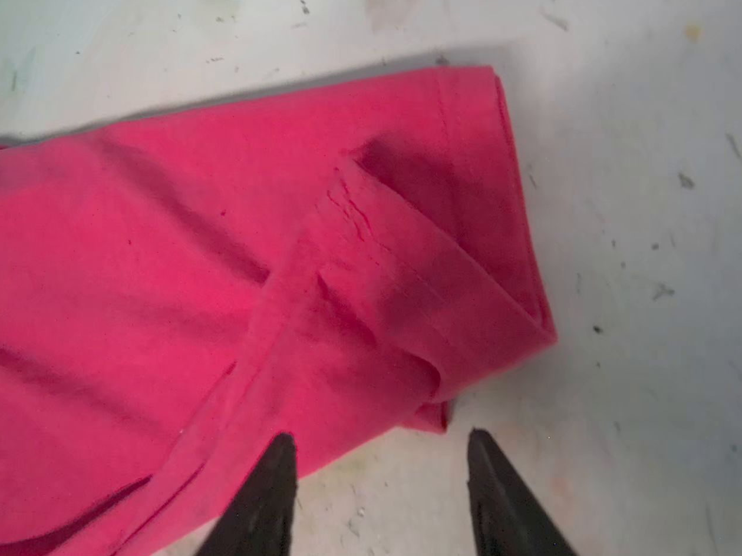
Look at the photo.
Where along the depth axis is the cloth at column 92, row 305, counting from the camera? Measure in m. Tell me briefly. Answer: Looks like 0.191 meters.
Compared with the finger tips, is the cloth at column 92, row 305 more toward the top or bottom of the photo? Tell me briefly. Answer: The cloth at column 92, row 305 is closer to the top edge than the finger tips.
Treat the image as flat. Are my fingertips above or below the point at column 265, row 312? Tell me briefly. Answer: The fingertips appear below the point at column 265, row 312 in the image.
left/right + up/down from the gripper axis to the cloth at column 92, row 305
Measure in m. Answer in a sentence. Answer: It's 0.134 meters to the left and 0.032 meters down in the gripper's frame.
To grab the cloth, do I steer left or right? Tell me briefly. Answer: Hmm, left.
